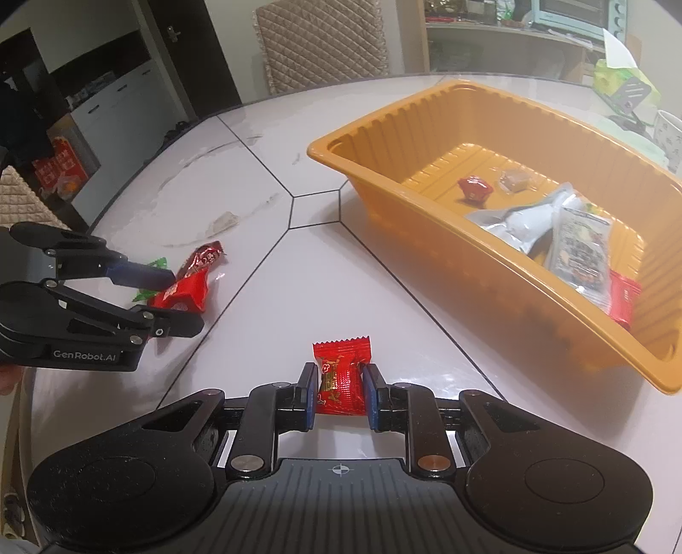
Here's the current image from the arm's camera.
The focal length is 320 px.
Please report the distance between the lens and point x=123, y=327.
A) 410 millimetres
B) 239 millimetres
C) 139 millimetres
C
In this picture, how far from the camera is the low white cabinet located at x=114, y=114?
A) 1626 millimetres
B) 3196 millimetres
A
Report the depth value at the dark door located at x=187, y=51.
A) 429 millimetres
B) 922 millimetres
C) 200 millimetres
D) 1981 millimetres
D
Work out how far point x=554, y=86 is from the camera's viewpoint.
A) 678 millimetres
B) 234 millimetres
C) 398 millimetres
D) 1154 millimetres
C
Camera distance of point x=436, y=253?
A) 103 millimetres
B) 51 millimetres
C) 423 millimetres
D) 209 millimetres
D
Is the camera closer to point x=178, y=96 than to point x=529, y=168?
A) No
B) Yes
A
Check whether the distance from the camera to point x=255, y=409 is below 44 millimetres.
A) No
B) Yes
A
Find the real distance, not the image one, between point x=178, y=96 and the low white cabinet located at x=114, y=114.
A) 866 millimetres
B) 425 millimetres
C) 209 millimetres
A
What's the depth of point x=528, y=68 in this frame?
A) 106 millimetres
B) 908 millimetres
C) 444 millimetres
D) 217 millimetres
B
